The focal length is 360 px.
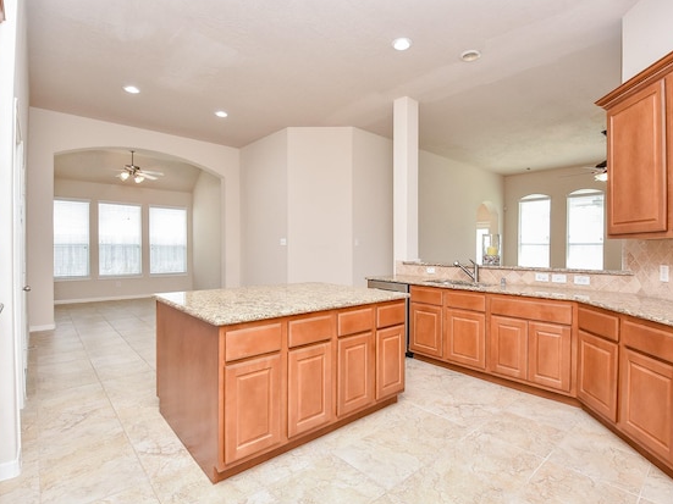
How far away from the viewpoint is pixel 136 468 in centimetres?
208

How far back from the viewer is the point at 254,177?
21.4 feet

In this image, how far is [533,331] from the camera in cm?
285

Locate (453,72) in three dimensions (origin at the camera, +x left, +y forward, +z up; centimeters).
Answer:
(-126, 384, 193)

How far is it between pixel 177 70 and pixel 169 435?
3554 millimetres

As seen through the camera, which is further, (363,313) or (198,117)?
(198,117)

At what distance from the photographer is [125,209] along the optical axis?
8700 millimetres

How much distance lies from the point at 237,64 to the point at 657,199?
12.4 feet

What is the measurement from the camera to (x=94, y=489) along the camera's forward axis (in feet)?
6.24

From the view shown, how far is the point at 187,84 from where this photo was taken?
4335 millimetres

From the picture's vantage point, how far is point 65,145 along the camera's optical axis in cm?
542

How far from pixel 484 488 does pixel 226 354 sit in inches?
57.5

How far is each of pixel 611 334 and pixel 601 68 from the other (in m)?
3.04

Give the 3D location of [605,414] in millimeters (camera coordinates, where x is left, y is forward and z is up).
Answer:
(-1769, 2312, -1067)

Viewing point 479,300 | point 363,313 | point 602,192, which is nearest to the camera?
point 363,313

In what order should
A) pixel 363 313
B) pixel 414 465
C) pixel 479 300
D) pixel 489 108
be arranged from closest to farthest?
1. pixel 414 465
2. pixel 363 313
3. pixel 479 300
4. pixel 489 108

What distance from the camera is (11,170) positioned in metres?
1.99

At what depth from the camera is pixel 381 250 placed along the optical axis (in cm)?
605

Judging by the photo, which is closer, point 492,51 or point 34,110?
point 492,51

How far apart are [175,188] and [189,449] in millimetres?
8252

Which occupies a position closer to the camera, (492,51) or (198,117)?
(492,51)

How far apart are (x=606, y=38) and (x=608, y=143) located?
137 centimetres

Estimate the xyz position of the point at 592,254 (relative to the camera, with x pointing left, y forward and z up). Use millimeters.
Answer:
(-5827, 7970, -54)
